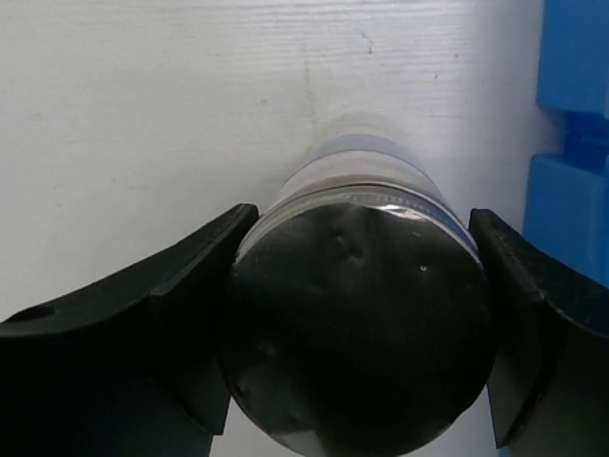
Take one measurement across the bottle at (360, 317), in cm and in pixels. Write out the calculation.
Real span ≈ 5.7 cm
Edges: (260, 217), (460, 416)
Span in pixels = √((460 − 260)² + (416 − 217)²) = 282 px
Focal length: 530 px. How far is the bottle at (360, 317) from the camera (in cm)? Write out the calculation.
Distance = focal length × real span / span in pixels = 530 × 5.7 / 282 = 10.7 cm
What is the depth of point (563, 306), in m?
0.078
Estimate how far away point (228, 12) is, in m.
0.256
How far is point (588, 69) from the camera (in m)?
0.209
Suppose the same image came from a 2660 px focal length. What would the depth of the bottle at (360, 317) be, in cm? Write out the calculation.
Distance = focal length × real span / span in pixels = 2660 × 5.7 / 282 = 53.8 cm
